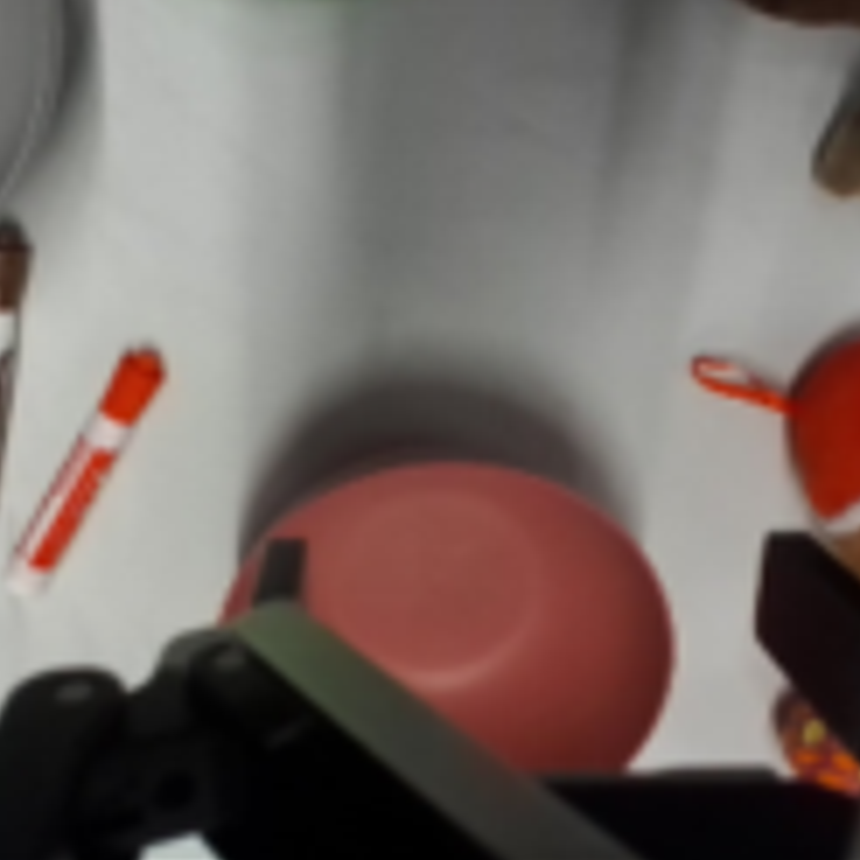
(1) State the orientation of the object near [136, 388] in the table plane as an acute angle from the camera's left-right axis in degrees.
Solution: 56 degrees
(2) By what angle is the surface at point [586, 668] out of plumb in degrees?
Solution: 40 degrees
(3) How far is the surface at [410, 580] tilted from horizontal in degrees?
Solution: 4 degrees
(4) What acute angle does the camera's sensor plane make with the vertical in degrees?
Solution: 69 degrees
